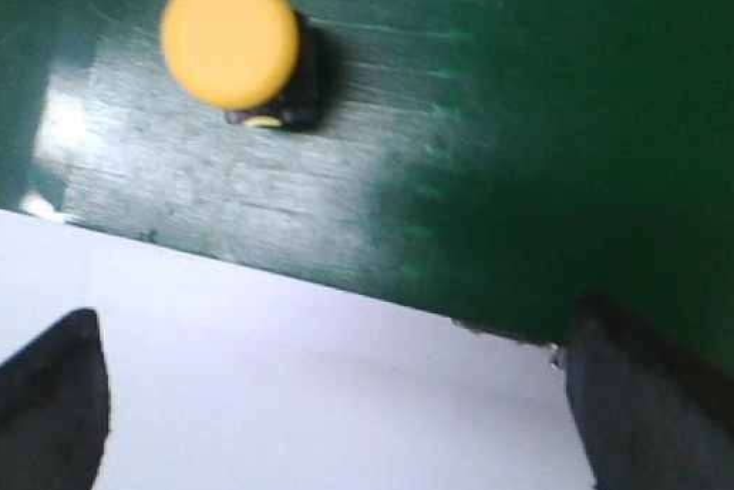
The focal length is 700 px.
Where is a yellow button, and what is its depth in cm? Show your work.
Location: (229, 24)
Opposite edges: (161, 37), (298, 37)
Size in pixels = 298 - 161 = 137 px
Real size ≈ 3.7 cm
Depth = focal length × real size / size in pixels = 700 × 3.7 / 137 = 18.9 cm
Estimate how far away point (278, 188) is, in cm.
26.7
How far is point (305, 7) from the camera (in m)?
0.267
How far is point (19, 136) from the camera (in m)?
0.278
